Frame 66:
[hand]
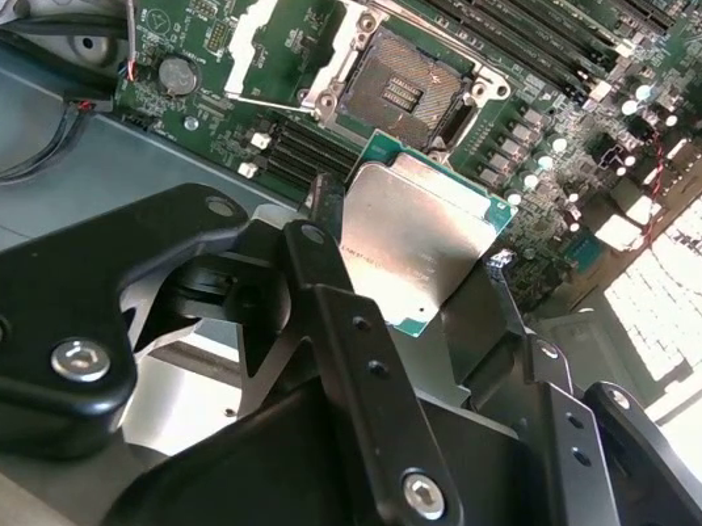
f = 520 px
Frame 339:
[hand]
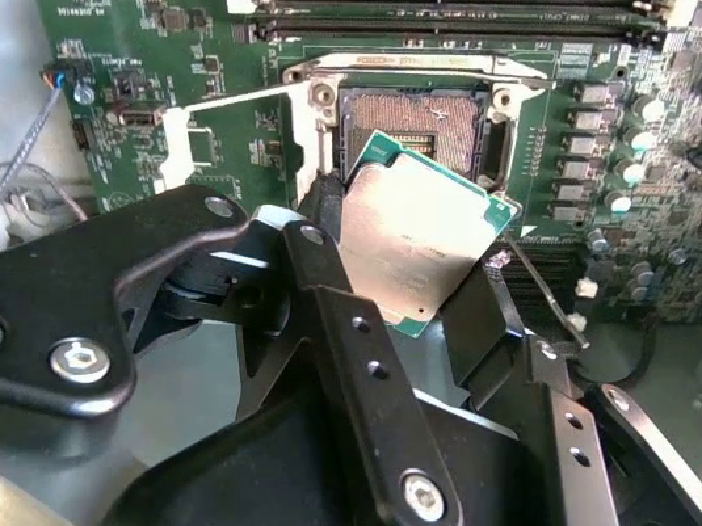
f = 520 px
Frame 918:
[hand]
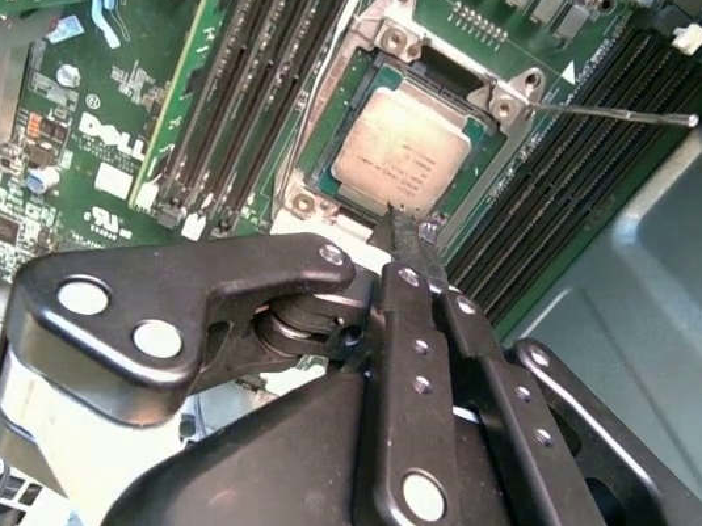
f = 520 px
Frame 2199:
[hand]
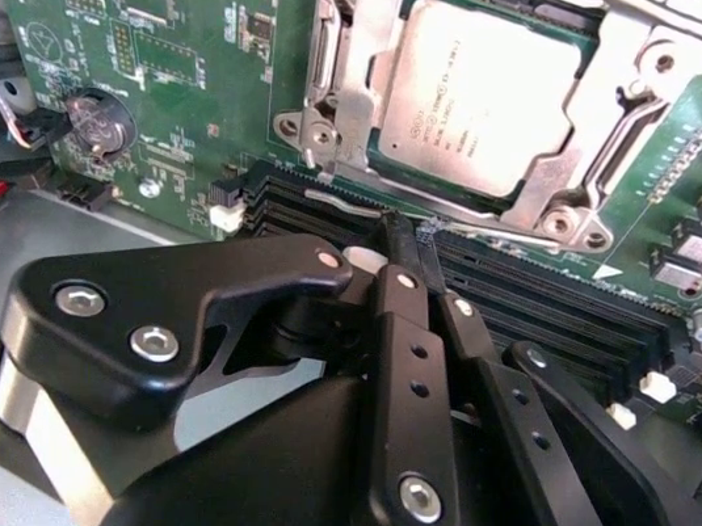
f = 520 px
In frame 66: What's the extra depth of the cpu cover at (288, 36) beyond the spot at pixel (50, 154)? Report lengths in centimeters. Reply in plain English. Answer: Something like 3.7 cm.
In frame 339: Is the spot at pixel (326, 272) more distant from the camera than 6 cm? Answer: Yes.
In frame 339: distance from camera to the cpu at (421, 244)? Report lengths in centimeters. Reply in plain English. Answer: That's 14.6 cm.
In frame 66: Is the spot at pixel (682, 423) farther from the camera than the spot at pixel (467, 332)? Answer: Yes.
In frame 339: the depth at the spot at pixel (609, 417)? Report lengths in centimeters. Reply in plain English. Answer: 10.6 cm, roughly.
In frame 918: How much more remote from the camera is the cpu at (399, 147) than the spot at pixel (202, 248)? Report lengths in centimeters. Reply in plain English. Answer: It's 10.2 cm farther away.
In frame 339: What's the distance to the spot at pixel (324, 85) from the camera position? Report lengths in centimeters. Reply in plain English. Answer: Roughly 20.1 cm.
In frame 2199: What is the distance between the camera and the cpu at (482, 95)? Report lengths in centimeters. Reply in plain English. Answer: That's 12.1 cm.
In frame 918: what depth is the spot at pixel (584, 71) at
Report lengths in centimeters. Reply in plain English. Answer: The camera is 18.5 cm from the spot at pixel (584, 71).
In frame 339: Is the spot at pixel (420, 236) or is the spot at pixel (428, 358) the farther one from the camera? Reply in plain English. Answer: The spot at pixel (428, 358) is more distant.
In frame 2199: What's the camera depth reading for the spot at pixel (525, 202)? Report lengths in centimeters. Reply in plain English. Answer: About 13.6 cm from the camera.
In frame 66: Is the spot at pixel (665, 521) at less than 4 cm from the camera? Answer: No.
